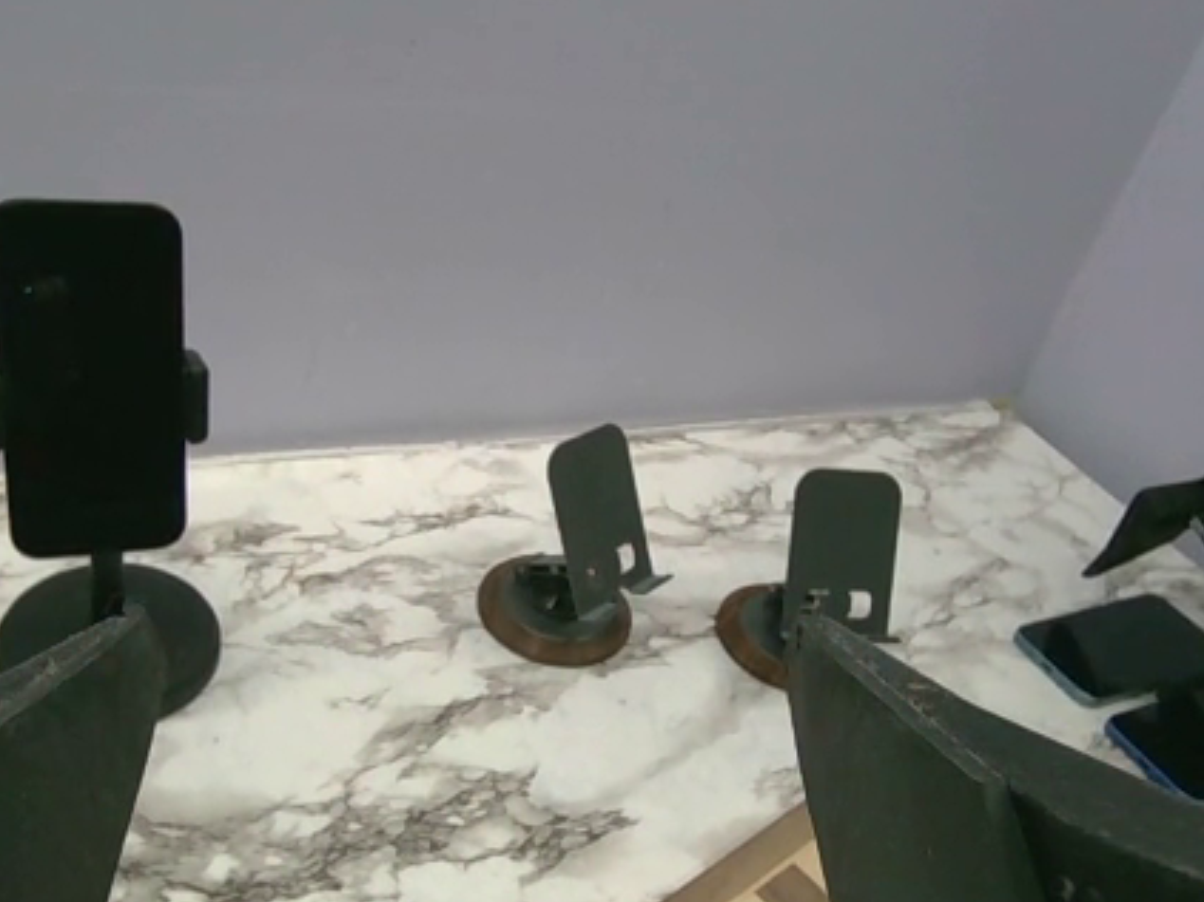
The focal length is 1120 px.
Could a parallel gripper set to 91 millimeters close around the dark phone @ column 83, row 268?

yes

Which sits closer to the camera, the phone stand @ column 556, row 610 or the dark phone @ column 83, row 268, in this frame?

The dark phone.

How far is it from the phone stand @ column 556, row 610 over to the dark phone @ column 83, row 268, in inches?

approx 13.3 inches

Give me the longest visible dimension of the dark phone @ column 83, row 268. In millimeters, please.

It comes to about 143 millimeters.

